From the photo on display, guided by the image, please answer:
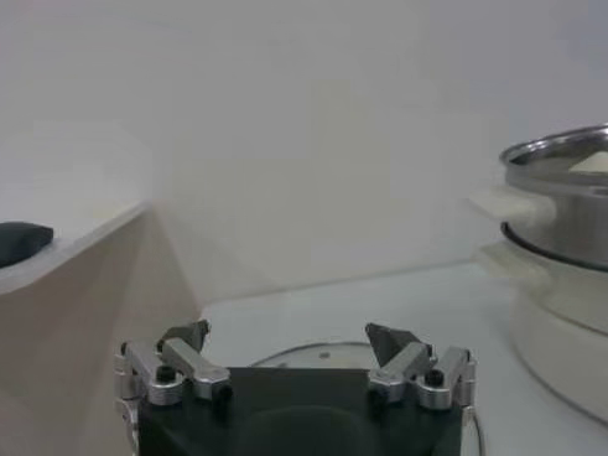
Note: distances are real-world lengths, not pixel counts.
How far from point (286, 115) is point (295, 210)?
154 mm

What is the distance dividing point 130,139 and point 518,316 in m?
0.60

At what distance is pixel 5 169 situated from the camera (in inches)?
26.24

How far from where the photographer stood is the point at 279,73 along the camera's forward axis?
2.053ft

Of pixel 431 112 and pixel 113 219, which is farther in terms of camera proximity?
pixel 431 112

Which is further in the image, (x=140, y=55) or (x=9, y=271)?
(x=140, y=55)

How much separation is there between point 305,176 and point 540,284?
0.39 meters

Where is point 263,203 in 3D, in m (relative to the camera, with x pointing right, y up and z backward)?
(-0.070, 0.041, -0.687)

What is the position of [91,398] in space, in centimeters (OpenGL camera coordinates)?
(-44.5, -35.5, -81.2)

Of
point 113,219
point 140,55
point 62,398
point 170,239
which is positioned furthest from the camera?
point 62,398

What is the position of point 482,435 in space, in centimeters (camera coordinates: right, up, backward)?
(16.0, -18.7, -37.6)

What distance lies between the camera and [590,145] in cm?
46.8

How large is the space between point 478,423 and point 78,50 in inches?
28.60

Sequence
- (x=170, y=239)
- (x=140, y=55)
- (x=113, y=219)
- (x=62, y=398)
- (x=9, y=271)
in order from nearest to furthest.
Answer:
(x=9, y=271)
(x=113, y=219)
(x=140, y=55)
(x=170, y=239)
(x=62, y=398)

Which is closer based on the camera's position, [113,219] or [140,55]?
[113,219]

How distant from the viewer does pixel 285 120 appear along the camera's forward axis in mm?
647

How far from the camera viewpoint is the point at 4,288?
1.233ft

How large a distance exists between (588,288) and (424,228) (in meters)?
0.37

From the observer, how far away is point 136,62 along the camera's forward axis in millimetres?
618

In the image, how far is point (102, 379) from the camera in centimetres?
79.8

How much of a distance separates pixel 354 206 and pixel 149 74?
391mm

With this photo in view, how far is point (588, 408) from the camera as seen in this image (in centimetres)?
36.8

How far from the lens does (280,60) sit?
2.033 feet
